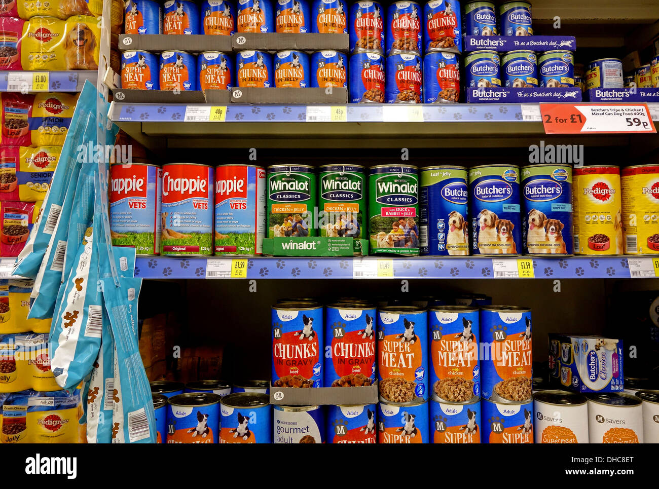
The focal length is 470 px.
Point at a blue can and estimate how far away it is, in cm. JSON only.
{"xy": [495, 210], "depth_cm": 92.3}
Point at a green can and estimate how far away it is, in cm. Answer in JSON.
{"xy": [393, 210], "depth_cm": 92.5}
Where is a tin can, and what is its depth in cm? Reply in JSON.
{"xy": [187, 210], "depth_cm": 90.6}
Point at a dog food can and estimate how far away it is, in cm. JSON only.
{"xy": [402, 354], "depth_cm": 89.6}
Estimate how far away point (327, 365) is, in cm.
90.3
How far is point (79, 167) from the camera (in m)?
0.903
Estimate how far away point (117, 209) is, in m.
0.907
